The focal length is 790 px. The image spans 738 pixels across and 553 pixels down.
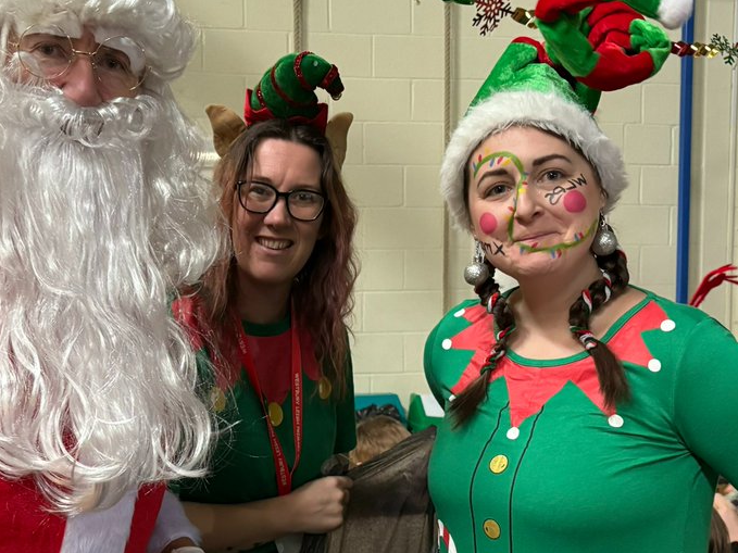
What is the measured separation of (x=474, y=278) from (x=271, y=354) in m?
0.46

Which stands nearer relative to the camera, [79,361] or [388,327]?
[79,361]

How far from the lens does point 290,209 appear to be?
1584 millimetres

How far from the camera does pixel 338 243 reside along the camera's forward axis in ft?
5.57

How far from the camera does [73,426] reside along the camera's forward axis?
1.00m

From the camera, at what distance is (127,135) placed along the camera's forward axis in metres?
1.11

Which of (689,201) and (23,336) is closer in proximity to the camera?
(23,336)

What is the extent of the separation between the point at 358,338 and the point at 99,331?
273 cm

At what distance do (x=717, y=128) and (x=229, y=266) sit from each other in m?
3.23

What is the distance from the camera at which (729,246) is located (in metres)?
4.15

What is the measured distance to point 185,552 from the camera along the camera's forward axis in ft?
4.35

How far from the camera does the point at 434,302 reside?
3.81 m

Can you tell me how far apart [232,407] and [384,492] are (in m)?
0.36

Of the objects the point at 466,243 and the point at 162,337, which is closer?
the point at 162,337

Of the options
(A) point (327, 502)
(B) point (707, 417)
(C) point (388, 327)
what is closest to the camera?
(B) point (707, 417)

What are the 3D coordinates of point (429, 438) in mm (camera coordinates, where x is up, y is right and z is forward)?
(-335, 122, 1653)

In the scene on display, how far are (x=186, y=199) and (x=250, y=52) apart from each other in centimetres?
241

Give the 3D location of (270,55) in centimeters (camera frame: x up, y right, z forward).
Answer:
(100, -45, 352)

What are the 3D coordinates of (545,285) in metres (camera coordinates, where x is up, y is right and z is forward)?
(-0.01, 0.29, 1.35)

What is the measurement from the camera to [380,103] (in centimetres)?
367

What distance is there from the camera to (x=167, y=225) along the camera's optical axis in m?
1.22

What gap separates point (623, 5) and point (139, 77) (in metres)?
0.77

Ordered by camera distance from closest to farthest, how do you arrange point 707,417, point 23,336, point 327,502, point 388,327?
1. point 23,336
2. point 707,417
3. point 327,502
4. point 388,327
